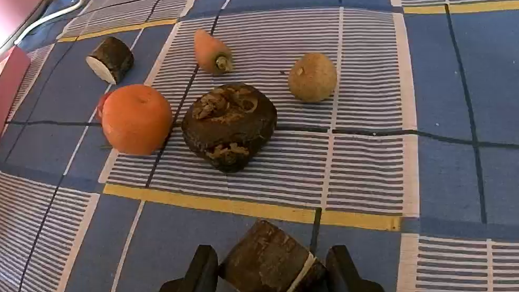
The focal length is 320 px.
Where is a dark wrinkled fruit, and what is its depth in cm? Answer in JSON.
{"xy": [226, 125], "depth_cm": 14.7}
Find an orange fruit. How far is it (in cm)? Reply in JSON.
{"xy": [135, 111], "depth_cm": 15.9}
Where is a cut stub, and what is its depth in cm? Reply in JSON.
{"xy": [270, 269], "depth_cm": 10.0}
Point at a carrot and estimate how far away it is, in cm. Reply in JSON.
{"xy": [212, 54], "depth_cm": 18.8}
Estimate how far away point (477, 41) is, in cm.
16.7
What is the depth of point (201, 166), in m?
0.17
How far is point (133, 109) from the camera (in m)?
0.16
